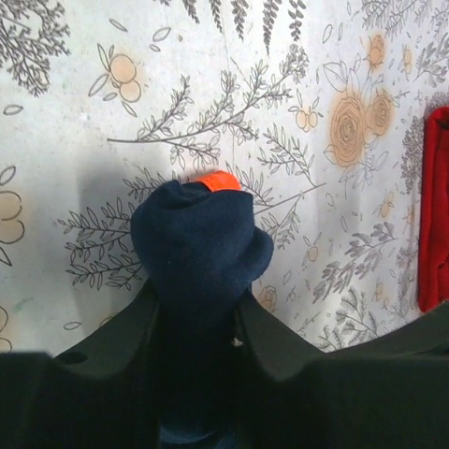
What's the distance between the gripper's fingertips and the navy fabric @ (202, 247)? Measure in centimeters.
Roughly 4.0 centimeters.
